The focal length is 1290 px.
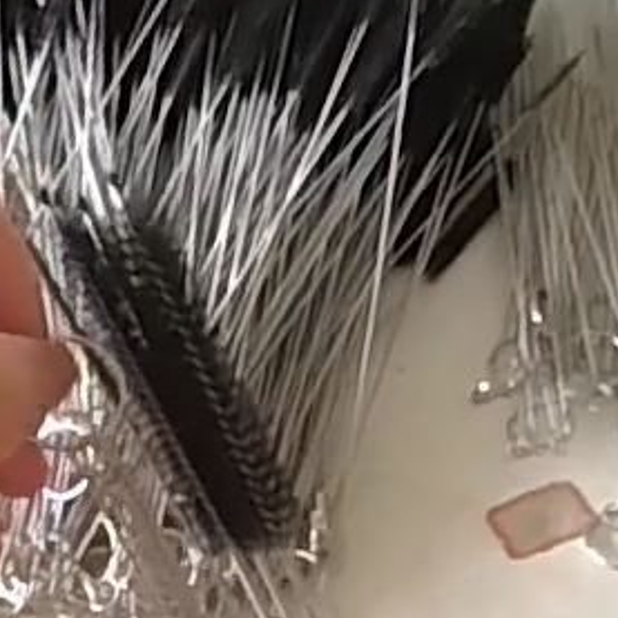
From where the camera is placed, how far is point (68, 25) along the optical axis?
0.536 meters

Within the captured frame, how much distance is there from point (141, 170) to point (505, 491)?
7.20 inches

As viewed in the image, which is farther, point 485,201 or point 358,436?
point 485,201

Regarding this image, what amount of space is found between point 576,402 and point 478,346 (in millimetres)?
45

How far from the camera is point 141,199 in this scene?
1.606 ft

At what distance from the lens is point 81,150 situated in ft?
1.652

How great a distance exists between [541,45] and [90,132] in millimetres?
209

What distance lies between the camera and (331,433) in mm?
460

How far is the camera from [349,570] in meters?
0.442

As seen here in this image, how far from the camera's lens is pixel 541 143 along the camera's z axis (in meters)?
0.550

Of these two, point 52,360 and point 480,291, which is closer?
point 52,360

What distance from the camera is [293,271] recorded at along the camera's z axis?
47.9 centimetres

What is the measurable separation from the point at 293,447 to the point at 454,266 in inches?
4.54

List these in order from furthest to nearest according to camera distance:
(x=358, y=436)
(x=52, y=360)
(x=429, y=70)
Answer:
(x=429, y=70) > (x=358, y=436) > (x=52, y=360)

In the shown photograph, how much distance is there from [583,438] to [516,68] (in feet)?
0.581

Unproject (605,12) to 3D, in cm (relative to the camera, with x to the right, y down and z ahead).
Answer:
(13.8, -13.8, 59.8)

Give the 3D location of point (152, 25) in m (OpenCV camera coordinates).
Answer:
(-0.064, -0.117, 0.531)

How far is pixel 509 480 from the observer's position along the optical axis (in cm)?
46.7

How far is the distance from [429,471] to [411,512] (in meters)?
0.018

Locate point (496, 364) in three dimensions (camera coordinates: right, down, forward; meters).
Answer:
(0.072, 0.021, 0.495)

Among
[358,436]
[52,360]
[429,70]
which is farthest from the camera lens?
[429,70]

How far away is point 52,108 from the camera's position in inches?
20.37

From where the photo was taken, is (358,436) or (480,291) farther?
(480,291)
